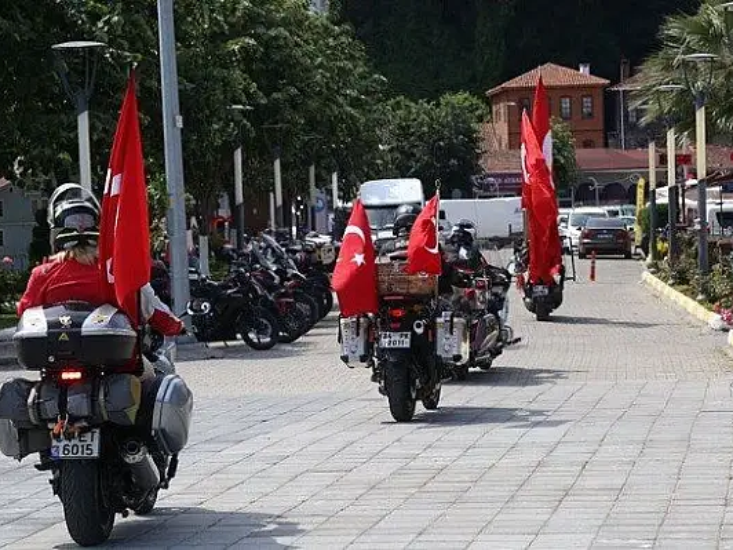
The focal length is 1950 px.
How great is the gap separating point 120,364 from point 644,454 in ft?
15.6

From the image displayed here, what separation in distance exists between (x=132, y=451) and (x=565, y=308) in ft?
94.1

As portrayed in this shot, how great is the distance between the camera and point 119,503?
10449 millimetres

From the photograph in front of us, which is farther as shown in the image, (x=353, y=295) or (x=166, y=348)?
(x=353, y=295)

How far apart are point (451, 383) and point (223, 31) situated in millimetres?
25739

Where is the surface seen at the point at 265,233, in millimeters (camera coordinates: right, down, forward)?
(-1827, -746, 35210)

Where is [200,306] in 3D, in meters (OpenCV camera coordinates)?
(-1.32, 0.25, 15.58)

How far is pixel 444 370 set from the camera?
58.6 feet

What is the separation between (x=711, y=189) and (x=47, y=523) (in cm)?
6994

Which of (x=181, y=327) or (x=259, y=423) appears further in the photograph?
(x=259, y=423)

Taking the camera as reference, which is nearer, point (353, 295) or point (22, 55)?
point (353, 295)

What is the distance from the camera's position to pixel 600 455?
539 inches

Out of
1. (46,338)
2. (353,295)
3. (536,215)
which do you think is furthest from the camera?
(536,215)

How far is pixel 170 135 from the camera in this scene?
3110cm

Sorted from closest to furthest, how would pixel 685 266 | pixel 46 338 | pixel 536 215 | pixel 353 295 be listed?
1. pixel 46 338
2. pixel 353 295
3. pixel 536 215
4. pixel 685 266

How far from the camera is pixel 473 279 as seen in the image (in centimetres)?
2129

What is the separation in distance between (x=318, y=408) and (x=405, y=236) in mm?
5585

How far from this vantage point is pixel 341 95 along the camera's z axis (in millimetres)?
65790

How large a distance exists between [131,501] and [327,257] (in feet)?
91.6

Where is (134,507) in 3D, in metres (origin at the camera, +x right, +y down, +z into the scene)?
(-1.27, 1.28, 10.71)

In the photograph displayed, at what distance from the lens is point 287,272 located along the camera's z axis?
32.9 metres

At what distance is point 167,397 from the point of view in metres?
10.4

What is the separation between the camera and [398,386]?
54.8 feet
